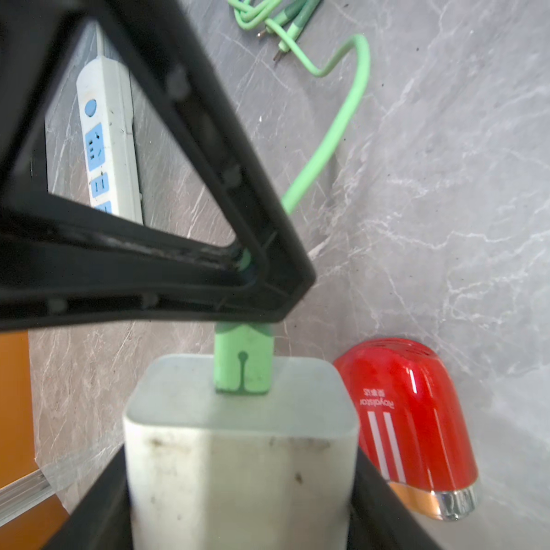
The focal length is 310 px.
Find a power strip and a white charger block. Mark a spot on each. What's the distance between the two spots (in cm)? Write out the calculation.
Power strip: at (101, 83), depth ≈ 26.9 cm
White charger block: at (242, 464), depth ≈ 6.7 cm
Offset across the image ≈ 22.7 cm
Depth offset = 26.9 − 6.7 = 20.2 cm
Straight-line distance = √(offset across the image² + depth offset²) = √(22.7² + 20.2²) = 30.4 cm
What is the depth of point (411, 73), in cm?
14.6
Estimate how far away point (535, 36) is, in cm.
11.9
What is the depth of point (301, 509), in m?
0.068
